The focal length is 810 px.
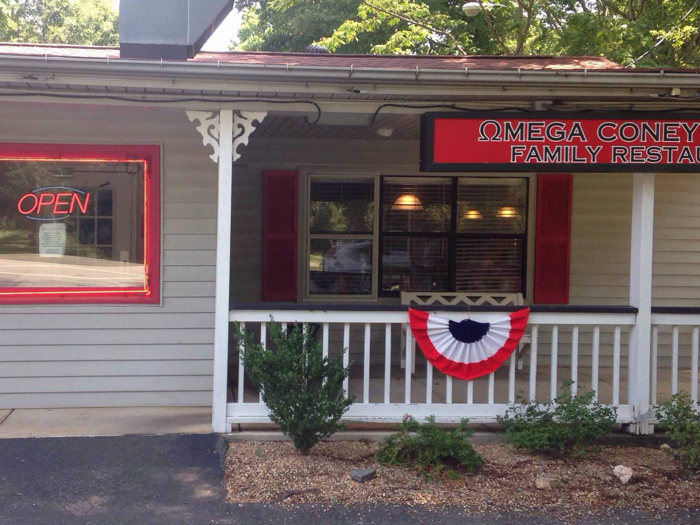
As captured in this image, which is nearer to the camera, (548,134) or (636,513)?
(636,513)

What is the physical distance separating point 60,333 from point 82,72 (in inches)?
94.9

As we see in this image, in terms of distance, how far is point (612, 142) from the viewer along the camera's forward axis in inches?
244

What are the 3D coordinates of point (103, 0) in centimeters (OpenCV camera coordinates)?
(-1214, -1296, 3898)

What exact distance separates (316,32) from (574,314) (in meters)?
14.0

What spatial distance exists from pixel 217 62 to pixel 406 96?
1.42 meters

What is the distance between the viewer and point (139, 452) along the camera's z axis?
18.4 feet

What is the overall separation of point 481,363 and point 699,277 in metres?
3.97

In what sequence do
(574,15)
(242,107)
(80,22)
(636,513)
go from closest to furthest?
(636,513)
(242,107)
(574,15)
(80,22)

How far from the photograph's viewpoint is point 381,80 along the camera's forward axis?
18.8 feet

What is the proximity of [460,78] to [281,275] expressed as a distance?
3.39 meters

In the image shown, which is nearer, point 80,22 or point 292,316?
point 292,316

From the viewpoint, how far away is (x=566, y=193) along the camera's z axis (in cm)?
887

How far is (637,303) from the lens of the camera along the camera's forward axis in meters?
6.49

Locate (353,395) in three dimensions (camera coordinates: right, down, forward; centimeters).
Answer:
(2, 96, 583)

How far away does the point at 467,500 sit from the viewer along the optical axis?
509cm

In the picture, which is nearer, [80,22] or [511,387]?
[511,387]

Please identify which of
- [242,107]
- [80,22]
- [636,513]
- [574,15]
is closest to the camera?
[636,513]

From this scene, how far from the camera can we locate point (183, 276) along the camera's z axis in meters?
6.85

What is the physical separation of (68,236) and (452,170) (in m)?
3.27

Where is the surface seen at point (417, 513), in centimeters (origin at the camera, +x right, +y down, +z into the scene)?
(40, 149, 485)

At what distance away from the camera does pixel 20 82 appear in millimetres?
5335

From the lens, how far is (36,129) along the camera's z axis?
21.5ft
